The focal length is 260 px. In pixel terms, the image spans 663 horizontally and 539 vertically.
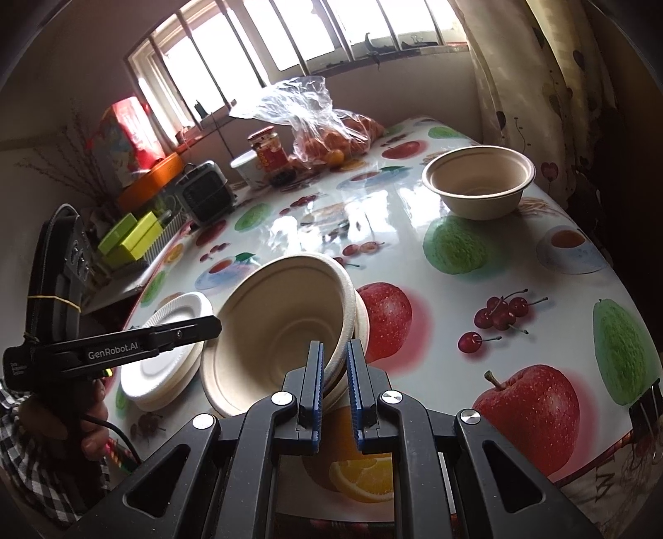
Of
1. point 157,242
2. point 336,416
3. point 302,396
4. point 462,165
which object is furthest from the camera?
point 157,242

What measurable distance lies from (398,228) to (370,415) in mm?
243

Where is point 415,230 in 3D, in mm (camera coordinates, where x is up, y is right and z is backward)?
(57, 95, -270)

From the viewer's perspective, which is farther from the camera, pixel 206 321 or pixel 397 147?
pixel 397 147

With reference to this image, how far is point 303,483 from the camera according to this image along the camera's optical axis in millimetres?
134

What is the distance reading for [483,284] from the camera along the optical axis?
0.624 feet

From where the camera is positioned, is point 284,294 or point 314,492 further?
point 284,294

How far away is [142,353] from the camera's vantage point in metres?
0.110

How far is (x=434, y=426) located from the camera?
6.8 centimetres

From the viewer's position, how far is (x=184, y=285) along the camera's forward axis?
392 millimetres

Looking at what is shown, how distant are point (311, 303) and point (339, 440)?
107 millimetres

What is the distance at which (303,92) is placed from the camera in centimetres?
47.7

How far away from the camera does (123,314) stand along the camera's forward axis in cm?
87.0

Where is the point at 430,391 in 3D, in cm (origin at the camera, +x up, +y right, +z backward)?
(-7.5, 6.8, -15.3)

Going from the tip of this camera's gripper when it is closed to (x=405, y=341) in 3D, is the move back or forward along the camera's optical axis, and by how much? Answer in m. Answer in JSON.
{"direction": "forward", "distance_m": 0.058}

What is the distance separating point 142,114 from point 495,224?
3.490 ft

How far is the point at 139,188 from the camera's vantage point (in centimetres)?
62.9

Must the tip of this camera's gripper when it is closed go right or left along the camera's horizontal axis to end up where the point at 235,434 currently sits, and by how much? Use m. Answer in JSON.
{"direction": "left", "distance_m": 0.031}

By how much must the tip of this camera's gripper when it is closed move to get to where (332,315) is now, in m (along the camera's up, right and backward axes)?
(0.011, 0.000, -0.060)

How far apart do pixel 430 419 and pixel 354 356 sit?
45mm

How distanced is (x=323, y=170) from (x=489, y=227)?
384 millimetres

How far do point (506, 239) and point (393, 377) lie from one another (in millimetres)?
174

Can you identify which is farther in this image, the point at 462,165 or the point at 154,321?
the point at 154,321

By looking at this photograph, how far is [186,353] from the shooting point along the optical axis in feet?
0.744

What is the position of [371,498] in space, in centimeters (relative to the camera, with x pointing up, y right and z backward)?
(-13.4, 2.5, -11.4)

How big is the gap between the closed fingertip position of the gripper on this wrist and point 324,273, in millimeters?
67

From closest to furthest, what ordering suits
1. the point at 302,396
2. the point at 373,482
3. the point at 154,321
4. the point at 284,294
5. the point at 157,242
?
1. the point at 302,396
2. the point at 373,482
3. the point at 284,294
4. the point at 154,321
5. the point at 157,242
